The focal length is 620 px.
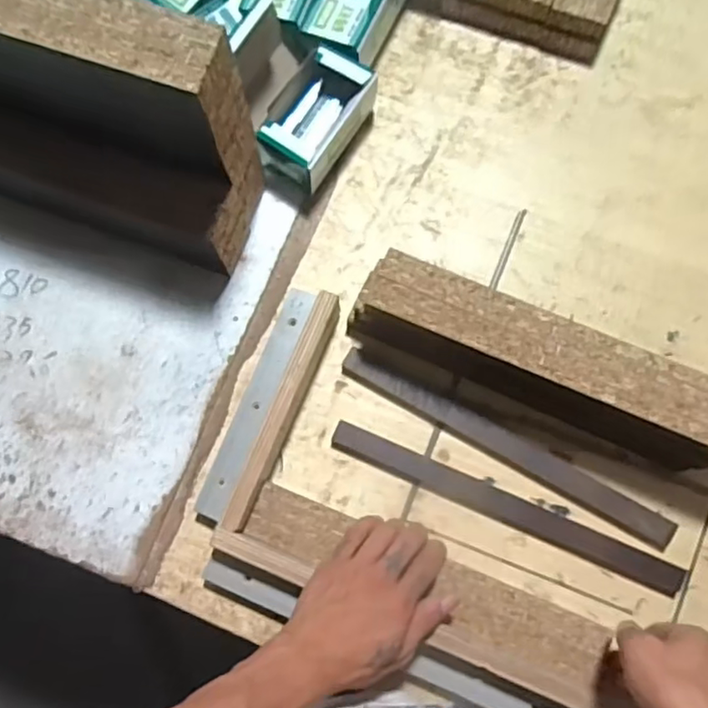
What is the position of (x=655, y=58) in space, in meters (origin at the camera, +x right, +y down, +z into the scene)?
(0.275, -0.268, 0.647)

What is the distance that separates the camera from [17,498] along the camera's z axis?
1.760 feet

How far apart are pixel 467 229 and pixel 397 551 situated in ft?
0.998

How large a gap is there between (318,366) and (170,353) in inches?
5.49

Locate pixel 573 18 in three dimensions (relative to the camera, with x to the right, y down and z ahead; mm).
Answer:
(190, -292, 617)

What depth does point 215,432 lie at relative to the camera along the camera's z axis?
0.558 metres

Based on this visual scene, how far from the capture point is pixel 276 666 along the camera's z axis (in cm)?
40.4

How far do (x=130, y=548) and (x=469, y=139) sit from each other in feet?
1.612

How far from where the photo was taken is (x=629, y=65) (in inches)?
25.43

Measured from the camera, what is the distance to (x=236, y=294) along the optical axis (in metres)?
0.588

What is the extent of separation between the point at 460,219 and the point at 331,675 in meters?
0.412

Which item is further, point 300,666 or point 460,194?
point 460,194

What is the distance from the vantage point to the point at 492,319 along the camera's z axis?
1.645ft

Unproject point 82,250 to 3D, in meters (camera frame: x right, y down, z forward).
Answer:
(-0.265, -0.098, 0.596)

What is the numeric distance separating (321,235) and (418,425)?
20.2 cm

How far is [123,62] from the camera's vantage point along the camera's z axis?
0.419m

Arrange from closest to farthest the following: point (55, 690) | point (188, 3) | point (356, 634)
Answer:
point (356, 634), point (188, 3), point (55, 690)

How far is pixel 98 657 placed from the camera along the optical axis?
4.488ft

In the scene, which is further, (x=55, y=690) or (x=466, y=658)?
(x=55, y=690)

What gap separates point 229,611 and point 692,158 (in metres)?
0.583

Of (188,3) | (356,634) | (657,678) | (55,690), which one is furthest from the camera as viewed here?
(55,690)

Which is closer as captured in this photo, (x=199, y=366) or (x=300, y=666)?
(x=300, y=666)

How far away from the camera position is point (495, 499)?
54.6 cm
